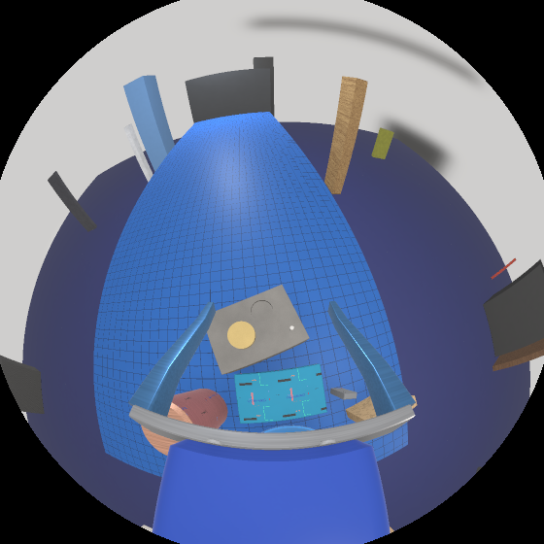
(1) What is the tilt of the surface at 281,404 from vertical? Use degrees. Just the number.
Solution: 90
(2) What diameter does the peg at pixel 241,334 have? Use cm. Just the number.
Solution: 3
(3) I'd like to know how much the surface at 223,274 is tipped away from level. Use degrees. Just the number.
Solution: 0
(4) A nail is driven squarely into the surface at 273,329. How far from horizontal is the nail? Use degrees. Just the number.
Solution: 90
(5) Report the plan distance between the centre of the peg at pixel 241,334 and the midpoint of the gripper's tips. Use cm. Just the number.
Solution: 4
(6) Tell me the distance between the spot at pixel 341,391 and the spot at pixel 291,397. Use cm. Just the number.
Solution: 6
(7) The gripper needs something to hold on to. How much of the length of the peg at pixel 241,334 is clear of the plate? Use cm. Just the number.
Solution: 1
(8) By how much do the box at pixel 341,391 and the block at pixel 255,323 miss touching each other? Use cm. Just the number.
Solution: 8
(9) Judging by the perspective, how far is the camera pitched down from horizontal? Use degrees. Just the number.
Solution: 61
